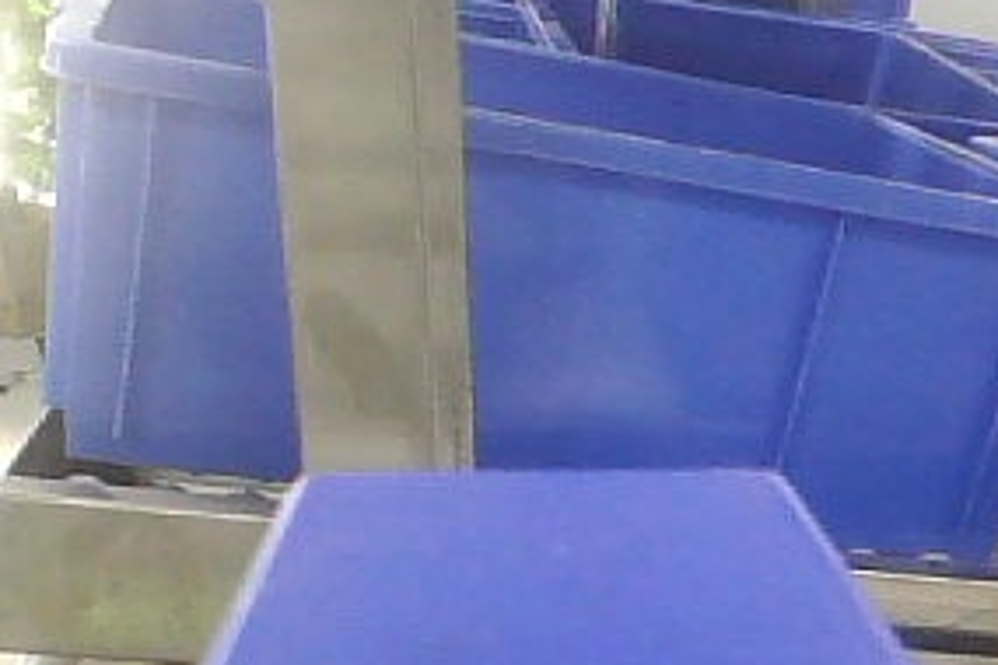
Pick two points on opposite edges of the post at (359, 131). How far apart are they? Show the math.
Real size ≈ 6.2 cm
Endpoints: (275, 135), (464, 127)
Size in the image = √((464 − 275)² + (135 − 127)²) = 189 px
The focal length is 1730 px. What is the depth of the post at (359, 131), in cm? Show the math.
Distance = focal length × real size / size in the image = 1730 × 6.2 / 189 = 56.8 cm
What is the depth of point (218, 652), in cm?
9.9
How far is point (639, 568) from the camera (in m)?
0.106
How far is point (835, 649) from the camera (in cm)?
9.3
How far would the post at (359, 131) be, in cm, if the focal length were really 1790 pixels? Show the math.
Distance = focal length × real size / size in the image = 1790 × 6.2 / 189 = 58.7 cm
